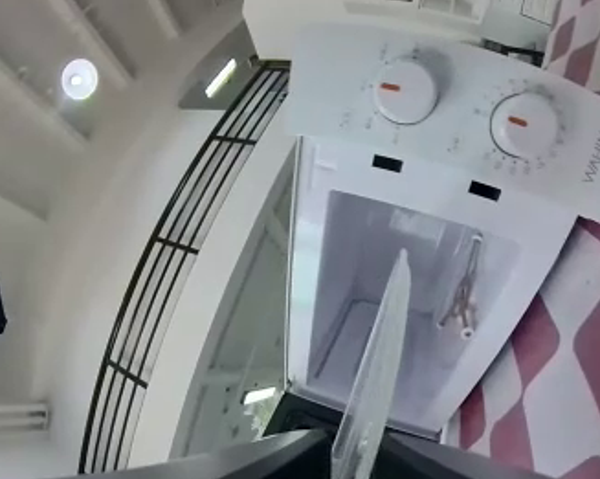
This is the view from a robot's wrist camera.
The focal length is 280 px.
Q1. What is the direct line distance between the spot at pixel column 244, row 294 and the spot at pixel column 169, row 131? Measure in metres. Round it. Leave out the unit.
A1. 2.7

Q2. which one is more distant the spot at pixel column 244, row 294 or the spot at pixel column 589, row 472
A2. spot at pixel column 244, row 294

Q3. Okay, the spot at pixel column 210, row 446 versus the spot at pixel column 200, row 92: which one's closer to the camera?
A3. spot at pixel column 210, row 446

Q4. Compute the depth of the spot at pixel column 142, row 202 in camera coordinates. Measure in metres. Round it. Leave out the unit.
A4. 3.6

Q5. Which is nearest the camera out of the spot at pixel column 204, row 364 and the spot at pixel column 169, row 131?
A5. spot at pixel column 204, row 364

Q6. Find the real distance, not the image one, between the spot at pixel column 210, row 446 and the spot at pixel column 589, row 472. Measure in metres. Round it. Leave out the unit.
A6. 4.4

Q7. Measure how far the spot at pixel column 204, row 364 and the spot at pixel column 200, row 92 are from each other. Measure in metres. Round it. Leave out the unit.
A7. 4.1

